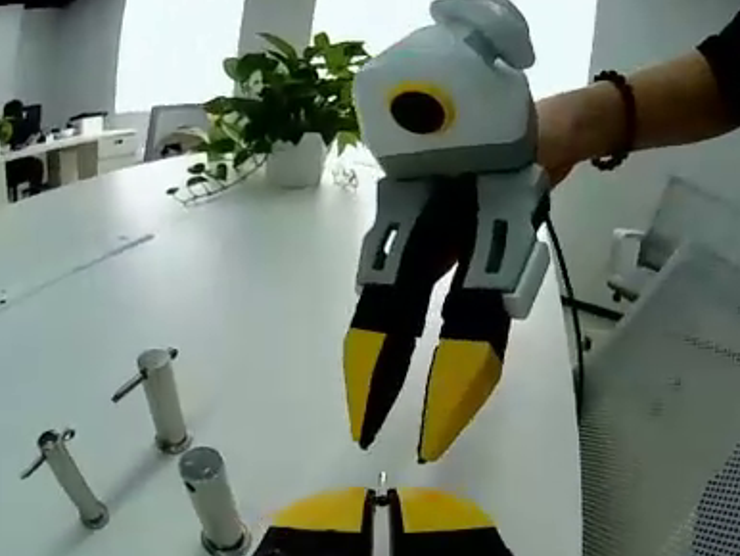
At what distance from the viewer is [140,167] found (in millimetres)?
1073

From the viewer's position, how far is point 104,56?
3.270m

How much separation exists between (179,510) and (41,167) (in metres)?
4.166

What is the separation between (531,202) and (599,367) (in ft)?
0.709

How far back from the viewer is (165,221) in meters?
0.610

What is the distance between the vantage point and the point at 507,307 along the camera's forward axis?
0.155 metres

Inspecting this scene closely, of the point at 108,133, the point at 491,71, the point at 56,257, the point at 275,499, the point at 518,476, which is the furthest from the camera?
the point at 108,133

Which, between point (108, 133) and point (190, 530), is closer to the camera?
point (190, 530)

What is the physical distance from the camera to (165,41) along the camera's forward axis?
298.0cm

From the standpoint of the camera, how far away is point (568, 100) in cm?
23.7

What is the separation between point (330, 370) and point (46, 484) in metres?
0.229

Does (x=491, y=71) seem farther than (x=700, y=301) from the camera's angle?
No

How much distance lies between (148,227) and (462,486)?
0.583 m

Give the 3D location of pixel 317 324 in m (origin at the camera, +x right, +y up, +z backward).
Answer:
(-0.049, -0.043, -0.373)

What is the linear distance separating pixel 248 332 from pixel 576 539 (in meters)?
0.304

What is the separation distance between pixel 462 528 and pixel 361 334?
0.100 meters

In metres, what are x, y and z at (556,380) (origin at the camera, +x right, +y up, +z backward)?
(0.168, -0.090, -0.329)

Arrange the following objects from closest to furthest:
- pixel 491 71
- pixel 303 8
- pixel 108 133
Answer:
pixel 491 71 → pixel 303 8 → pixel 108 133

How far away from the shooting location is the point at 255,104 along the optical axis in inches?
29.93

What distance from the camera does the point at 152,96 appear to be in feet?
10.590

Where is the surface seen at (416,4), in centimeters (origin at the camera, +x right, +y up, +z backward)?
(29.1, 174.9, -214.8)

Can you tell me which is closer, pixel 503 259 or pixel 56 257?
pixel 503 259

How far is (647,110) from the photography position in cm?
24.3
